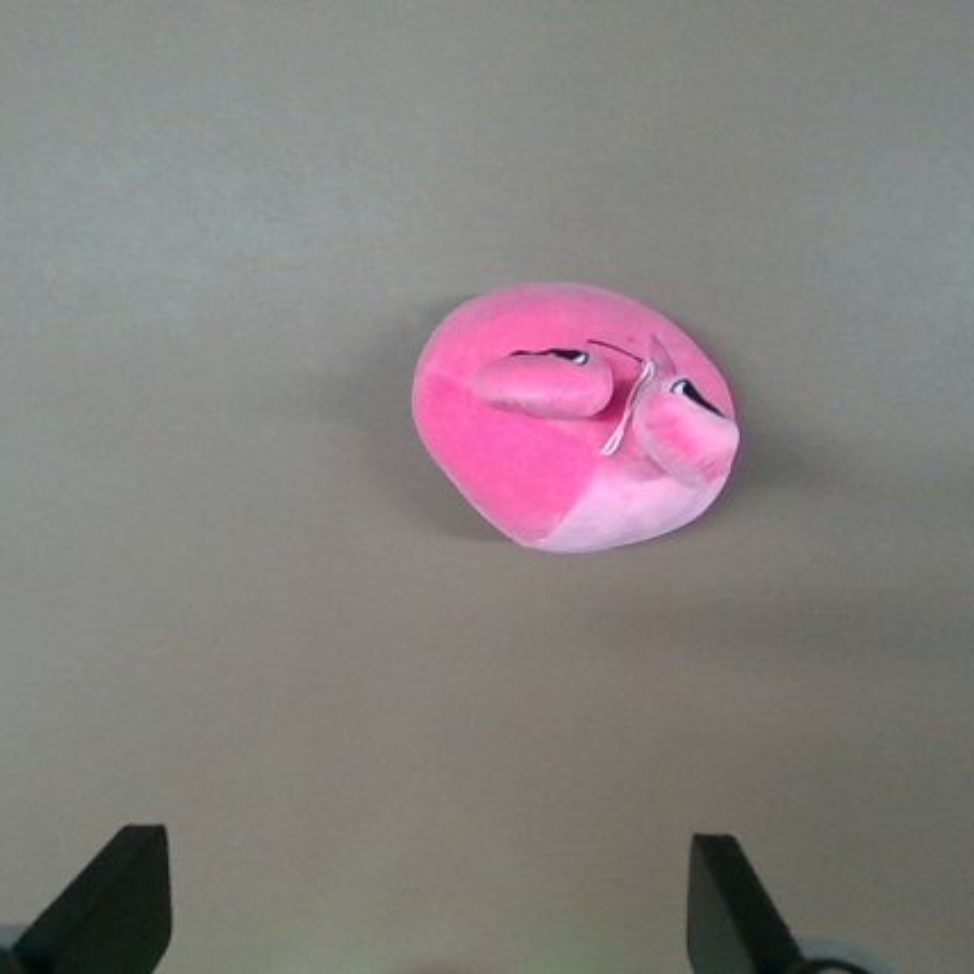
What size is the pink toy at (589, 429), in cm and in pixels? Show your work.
True span: about 16.9 cm
Edges: (465, 305), (684, 524)
Span in pixels = sqrt((684 - 465)^2 + (524 - 305)^2) = 310 px
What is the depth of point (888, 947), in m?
0.65
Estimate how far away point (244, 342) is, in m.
0.57
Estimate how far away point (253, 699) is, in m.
0.64
